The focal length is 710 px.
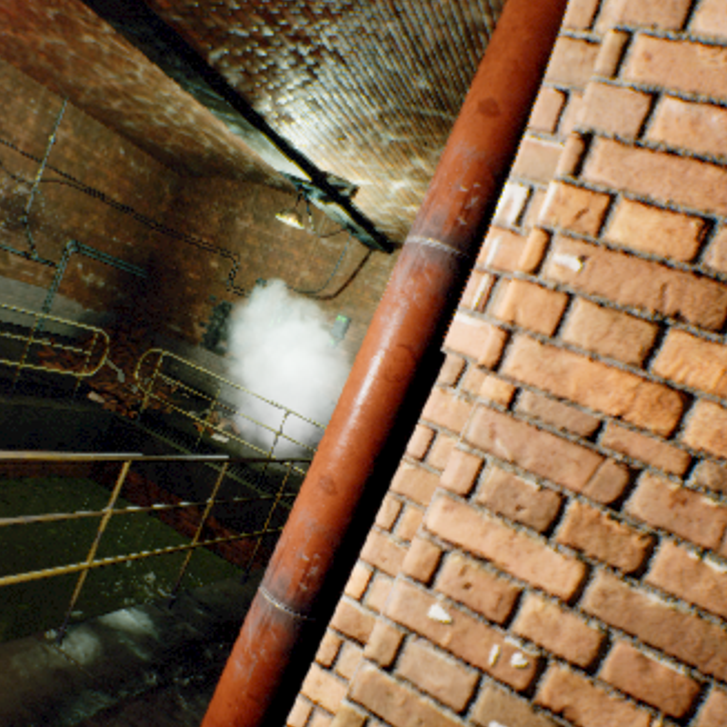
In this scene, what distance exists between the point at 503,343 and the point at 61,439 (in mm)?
10516

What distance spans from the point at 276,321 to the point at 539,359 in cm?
1197

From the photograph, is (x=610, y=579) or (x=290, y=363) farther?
(x=290, y=363)

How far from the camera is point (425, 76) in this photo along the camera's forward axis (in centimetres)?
622

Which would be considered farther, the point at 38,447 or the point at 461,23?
the point at 38,447

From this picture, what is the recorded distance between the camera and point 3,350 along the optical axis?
36.8 feet

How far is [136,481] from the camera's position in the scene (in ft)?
36.9

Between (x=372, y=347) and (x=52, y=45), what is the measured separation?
9613mm

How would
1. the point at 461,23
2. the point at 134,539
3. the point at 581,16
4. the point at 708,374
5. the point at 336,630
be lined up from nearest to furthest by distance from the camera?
the point at 708,374, the point at 581,16, the point at 336,630, the point at 461,23, the point at 134,539

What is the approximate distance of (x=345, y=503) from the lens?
181cm

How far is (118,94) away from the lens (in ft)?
35.1

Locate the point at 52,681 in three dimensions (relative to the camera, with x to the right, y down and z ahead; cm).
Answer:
(-181, 185, 382)

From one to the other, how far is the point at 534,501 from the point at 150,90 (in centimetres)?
1015

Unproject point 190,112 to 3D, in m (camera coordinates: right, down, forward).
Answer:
(-2.55, -3.60, 10.32)

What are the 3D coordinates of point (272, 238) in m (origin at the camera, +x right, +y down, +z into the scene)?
(-1.80, -2.33, 13.60)

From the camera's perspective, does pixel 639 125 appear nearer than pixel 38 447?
Yes

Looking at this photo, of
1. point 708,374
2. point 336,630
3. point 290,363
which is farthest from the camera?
point 290,363

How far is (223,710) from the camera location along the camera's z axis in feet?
5.99

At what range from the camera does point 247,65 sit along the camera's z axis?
6772mm

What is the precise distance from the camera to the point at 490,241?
1.66 m

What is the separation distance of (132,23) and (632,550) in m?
6.24

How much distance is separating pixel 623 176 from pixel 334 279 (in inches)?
468

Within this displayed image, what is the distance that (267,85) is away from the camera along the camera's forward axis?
23.4 feet
